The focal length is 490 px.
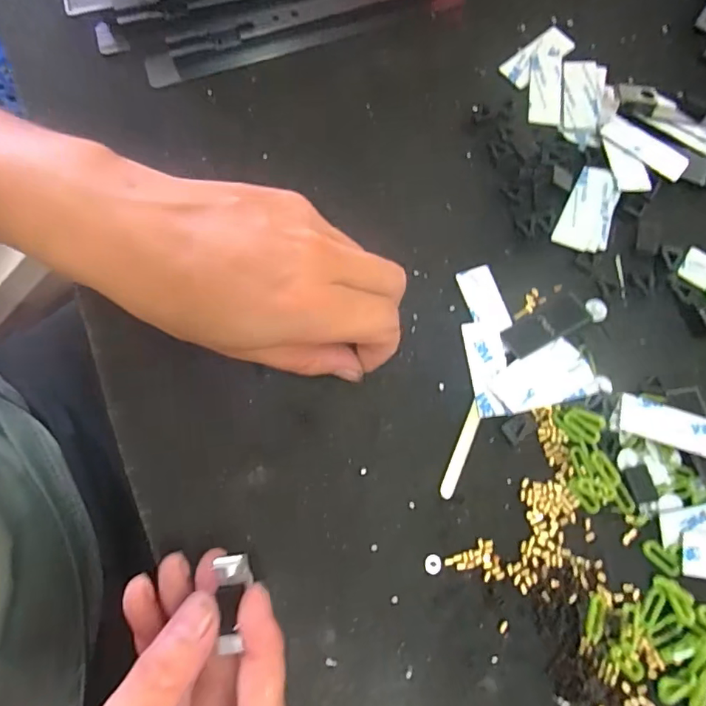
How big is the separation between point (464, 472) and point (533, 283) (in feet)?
0.37

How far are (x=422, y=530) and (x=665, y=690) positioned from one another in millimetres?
129

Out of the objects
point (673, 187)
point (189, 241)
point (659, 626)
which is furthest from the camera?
point (673, 187)

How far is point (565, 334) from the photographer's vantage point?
0.27 metres

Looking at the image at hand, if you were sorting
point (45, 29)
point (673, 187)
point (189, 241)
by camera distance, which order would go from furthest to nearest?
point (45, 29), point (673, 187), point (189, 241)

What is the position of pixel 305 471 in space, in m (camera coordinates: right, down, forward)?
(-0.025, 0.061, 0.253)

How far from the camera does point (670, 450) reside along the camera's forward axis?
0.25 meters

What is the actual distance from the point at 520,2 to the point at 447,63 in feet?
0.23

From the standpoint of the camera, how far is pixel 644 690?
0.23 meters

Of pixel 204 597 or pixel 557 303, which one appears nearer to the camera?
pixel 204 597

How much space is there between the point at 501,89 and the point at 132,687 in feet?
1.20

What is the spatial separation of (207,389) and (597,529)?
0.21 meters

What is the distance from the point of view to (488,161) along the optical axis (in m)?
0.30

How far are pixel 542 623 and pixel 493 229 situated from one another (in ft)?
0.69

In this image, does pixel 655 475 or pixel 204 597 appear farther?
pixel 655 475

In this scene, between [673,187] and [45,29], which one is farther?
[45,29]

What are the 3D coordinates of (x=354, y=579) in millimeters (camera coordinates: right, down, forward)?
(1, 111, 240)

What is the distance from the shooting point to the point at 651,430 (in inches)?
9.86

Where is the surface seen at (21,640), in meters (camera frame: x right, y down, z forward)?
(-0.189, 0.164, 0.279)

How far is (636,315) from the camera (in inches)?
10.75

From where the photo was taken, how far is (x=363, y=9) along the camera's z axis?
314mm

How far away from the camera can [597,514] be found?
24.7cm

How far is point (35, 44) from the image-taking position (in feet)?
1.03
